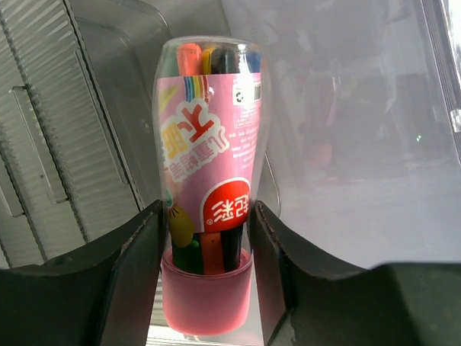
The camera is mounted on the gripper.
<question>Tell me the sideways offset of the pink tube seen at (209, 162) relative to the end effector.</question>
<answer>2 millimetres right, approximately.</answer>
